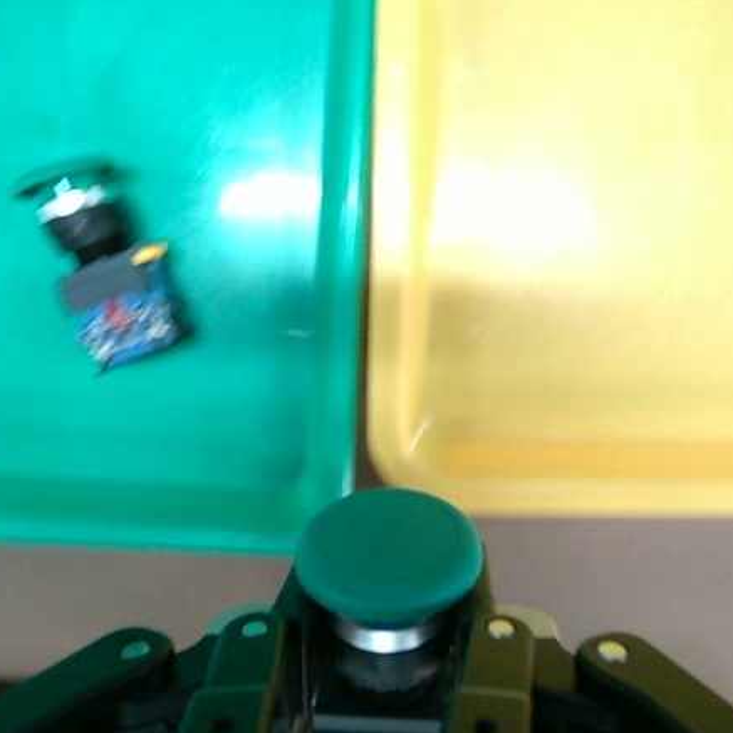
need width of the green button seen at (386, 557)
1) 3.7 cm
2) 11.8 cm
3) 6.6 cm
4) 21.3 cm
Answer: 1
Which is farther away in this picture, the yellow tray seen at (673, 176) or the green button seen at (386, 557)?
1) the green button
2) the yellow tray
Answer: 2
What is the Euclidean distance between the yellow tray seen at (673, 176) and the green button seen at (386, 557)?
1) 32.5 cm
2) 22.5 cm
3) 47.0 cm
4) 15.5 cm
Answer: 2
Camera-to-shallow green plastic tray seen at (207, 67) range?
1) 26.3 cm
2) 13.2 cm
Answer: 1
